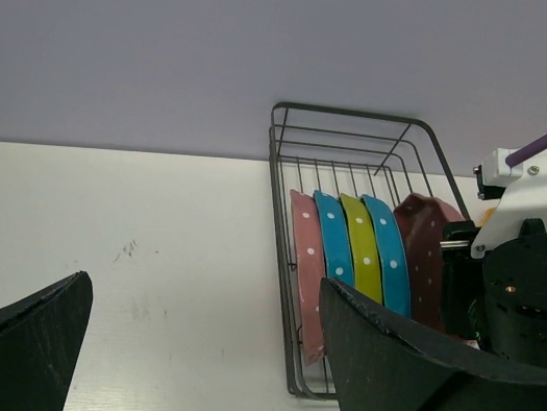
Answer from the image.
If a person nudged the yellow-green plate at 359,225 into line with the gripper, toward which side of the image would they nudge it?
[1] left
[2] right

1

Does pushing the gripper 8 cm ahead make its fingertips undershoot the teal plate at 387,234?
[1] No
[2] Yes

2

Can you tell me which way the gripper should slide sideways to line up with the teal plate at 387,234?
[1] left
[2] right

2

